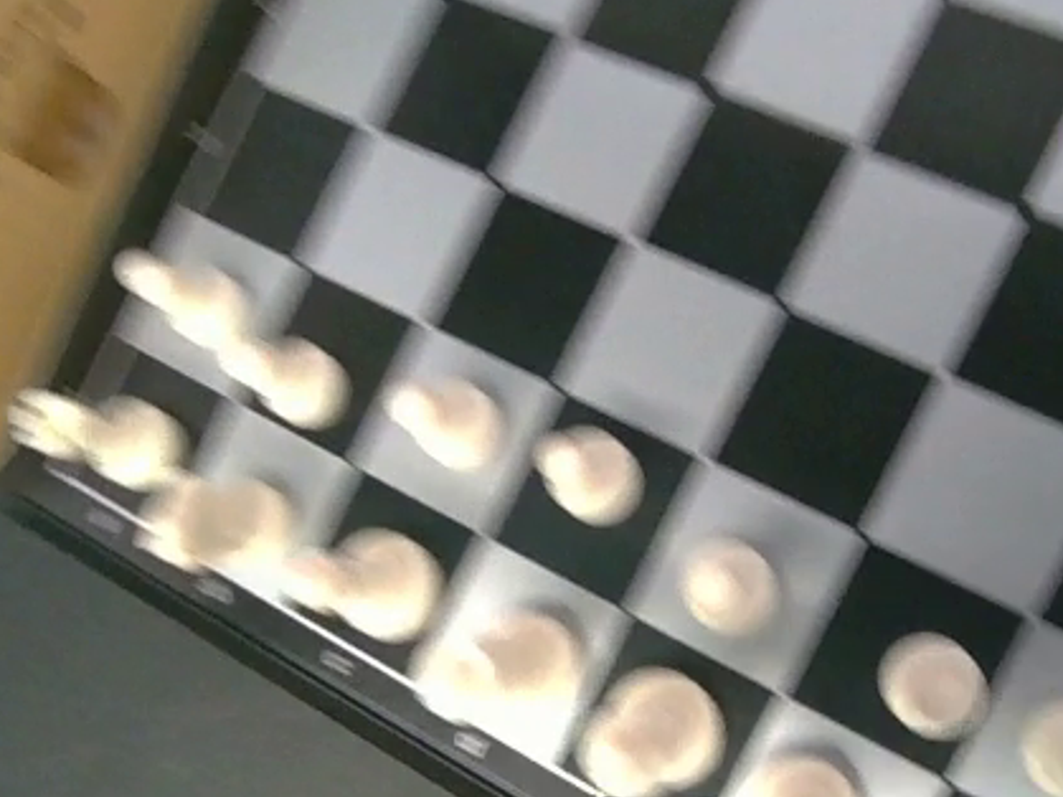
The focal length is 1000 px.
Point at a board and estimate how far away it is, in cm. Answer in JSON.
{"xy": [978, 277], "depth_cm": 17.6}
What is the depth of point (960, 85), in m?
0.179
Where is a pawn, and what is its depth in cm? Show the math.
Pixel: (589, 468)
Edges: (551, 434), (629, 513)
Apparent size = sqrt((629 - 551)^2 + (513 - 434)^2) = 111 px
Real size: about 2.1 cm
Depth = focal length * real size / apparent size = 1000 * 2.1 / 111 = 18.9 cm
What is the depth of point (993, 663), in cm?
17.0
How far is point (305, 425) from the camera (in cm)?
20.4
